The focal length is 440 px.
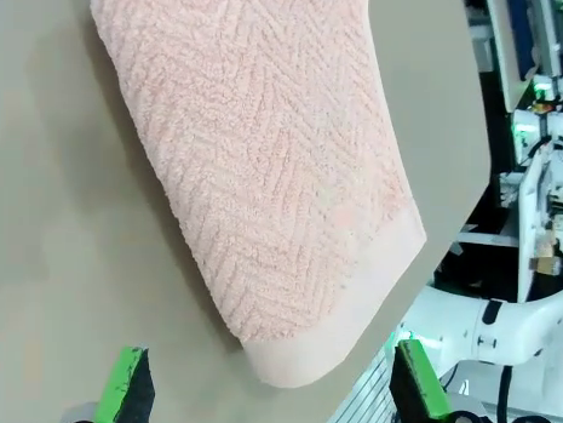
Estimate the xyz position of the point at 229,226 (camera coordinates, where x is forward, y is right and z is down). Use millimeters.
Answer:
(212, -25, 7)

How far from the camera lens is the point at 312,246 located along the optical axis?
0.796 feet

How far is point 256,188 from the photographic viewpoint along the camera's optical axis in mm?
216

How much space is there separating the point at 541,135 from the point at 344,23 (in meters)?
1.588

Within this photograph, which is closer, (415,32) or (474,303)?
(415,32)

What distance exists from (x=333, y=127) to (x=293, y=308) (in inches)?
4.29

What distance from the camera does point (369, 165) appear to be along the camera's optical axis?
293 mm

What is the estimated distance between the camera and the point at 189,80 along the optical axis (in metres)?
0.186

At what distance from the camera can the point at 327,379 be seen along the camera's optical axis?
1.225 ft

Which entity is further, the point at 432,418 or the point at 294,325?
the point at 294,325

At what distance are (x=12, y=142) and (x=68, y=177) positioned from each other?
3.4cm

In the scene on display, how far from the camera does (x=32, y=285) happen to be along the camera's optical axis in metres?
0.182

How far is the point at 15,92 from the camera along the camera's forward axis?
6.77 inches

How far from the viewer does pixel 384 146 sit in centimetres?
30.8

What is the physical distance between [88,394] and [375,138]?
0.796 feet

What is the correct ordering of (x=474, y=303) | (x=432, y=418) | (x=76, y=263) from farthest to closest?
(x=474, y=303), (x=76, y=263), (x=432, y=418)

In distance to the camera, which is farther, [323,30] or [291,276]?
[323,30]

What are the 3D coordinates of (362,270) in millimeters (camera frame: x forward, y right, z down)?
(284, 53, 39)

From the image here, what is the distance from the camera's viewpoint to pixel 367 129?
0.952 ft

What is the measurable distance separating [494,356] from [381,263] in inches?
20.86

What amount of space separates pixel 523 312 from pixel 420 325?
189mm

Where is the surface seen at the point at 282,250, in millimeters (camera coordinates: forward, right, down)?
(226, 1, 20)

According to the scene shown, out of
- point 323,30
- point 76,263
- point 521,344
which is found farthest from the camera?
point 521,344
